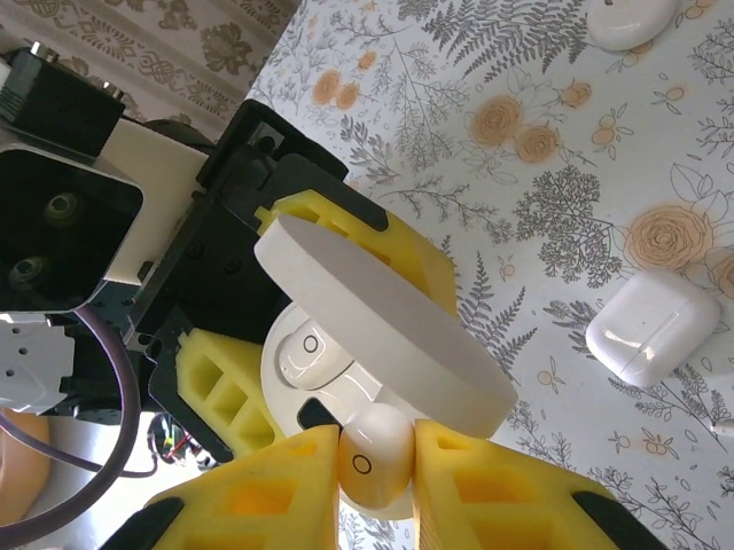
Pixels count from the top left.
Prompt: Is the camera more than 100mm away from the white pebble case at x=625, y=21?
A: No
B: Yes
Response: B

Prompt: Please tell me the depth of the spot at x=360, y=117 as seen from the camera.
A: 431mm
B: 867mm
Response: A

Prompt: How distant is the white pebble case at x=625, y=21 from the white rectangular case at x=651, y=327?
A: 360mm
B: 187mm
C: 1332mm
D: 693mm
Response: B

